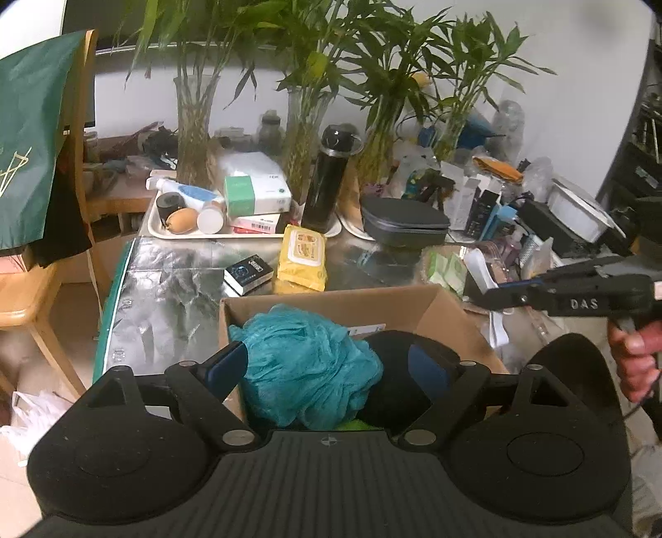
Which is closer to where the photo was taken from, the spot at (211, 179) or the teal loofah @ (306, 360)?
teal loofah @ (306, 360)
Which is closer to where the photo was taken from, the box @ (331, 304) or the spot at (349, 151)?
box @ (331, 304)
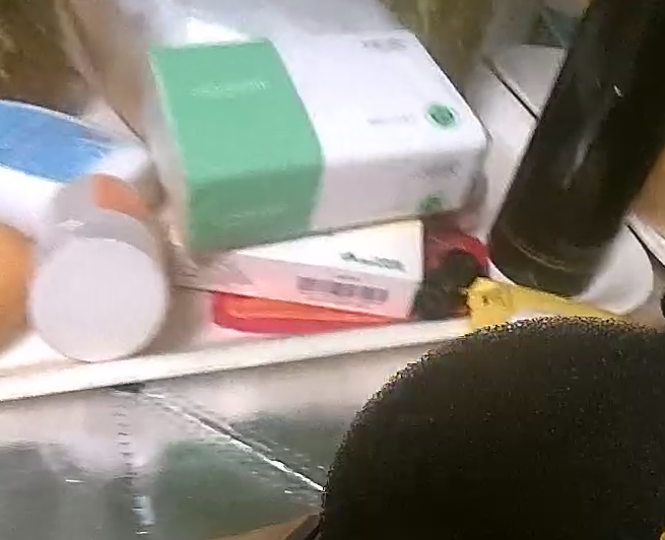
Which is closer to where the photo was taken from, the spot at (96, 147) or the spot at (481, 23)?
spot at (96, 147)
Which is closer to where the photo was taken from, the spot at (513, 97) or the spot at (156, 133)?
spot at (156, 133)
